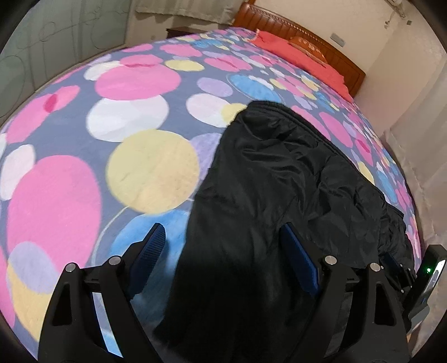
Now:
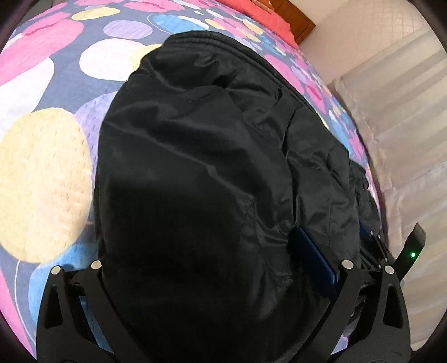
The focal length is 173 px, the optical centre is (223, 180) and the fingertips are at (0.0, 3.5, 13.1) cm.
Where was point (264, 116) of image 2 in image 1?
[301, 156]
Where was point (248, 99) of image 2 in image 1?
[295, 147]
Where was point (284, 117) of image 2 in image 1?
[317, 159]
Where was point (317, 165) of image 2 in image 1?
[342, 196]
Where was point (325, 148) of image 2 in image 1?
[352, 186]
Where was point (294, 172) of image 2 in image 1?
[327, 197]
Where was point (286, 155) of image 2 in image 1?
[318, 186]
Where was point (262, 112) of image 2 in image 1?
[301, 154]
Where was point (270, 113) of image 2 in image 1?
[306, 155]
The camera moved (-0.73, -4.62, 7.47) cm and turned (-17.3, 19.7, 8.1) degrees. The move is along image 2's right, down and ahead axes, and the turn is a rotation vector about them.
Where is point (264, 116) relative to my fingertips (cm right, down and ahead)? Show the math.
Match in image 1: (301, 156)
Lens distortion: too large to triangulate
Depth by eye ≈ 12.4 cm
Right of the camera ≈ 3.2 cm
Down from the camera ≈ -4.9 cm
From the fingertips = (right, down, depth) - fingertips = (3.2, -4.9, 12.4) - (0.0, 3.5, 13.1) = (3.2, -8.4, -0.7) cm
Between the fingers? no
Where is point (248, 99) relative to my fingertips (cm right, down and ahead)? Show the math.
Match in image 1: (295, 147)
Lens distortion: too large to triangulate
Depth by eye ≈ 12.2 cm
Right of the camera ≈ 1.9 cm
Down from the camera ≈ -6.3 cm
From the fingertips = (right, down, depth) - fingertips = (1.9, -6.3, 12.2) - (0.0, 3.5, 13.1) = (1.9, -9.8, -0.9) cm
Between the fingers? no
